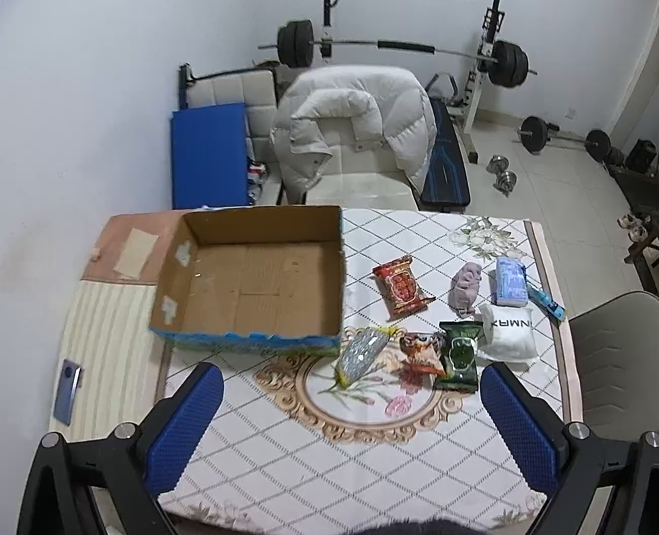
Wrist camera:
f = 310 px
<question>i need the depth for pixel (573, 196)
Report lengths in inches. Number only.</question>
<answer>66.1</answer>
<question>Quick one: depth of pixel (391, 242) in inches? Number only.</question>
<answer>25.9</answer>
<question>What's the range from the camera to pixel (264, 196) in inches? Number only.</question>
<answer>45.8</answer>
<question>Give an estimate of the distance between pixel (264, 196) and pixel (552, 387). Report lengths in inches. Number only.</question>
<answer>43.4</answer>
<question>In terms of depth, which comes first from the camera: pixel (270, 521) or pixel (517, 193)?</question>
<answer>pixel (270, 521)</answer>
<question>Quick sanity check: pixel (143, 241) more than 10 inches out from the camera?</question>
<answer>Yep.</answer>
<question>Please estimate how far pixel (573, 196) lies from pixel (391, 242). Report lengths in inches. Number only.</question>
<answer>76.9</answer>
